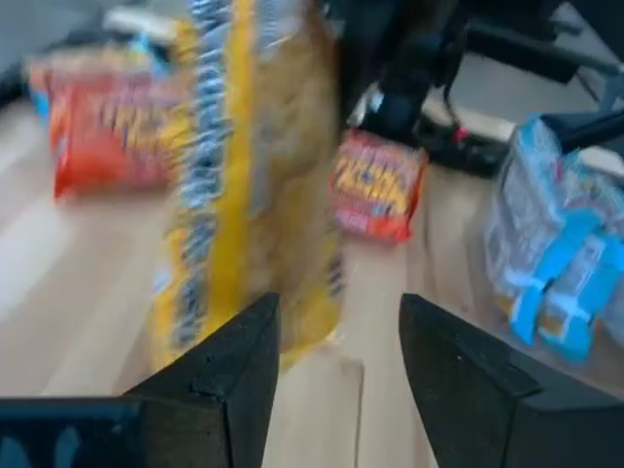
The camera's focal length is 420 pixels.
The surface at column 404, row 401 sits 267 mm from the camera.
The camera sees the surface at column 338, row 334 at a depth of 290 mm.
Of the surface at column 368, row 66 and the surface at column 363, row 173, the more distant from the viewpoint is the surface at column 363, row 173.
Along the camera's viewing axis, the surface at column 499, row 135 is 578 mm out.
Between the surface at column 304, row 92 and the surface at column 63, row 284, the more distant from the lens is the surface at column 63, row 284.
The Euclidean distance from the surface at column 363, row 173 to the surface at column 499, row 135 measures 302 mm.
